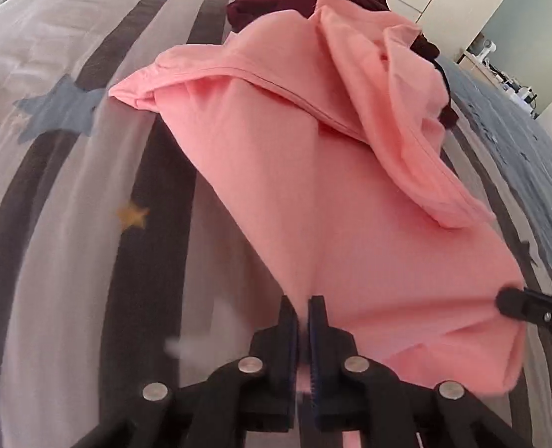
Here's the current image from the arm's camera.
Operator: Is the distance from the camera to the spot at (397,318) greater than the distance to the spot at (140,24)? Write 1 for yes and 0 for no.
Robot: 0
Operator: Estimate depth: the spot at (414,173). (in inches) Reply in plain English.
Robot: Relative to the camera, the spot at (414,173) sits at a depth of 6.5 inches.
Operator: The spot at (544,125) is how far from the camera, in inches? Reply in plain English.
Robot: Relative to the camera, the spot at (544,125) sits at a depth of 41.2 inches.
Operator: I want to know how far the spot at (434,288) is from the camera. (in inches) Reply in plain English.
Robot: The depth of the spot at (434,288) is 6.6 inches.
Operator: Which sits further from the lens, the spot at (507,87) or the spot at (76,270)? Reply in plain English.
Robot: Seen from the camera, of the spot at (76,270) and the spot at (507,87) the further one is the spot at (507,87).
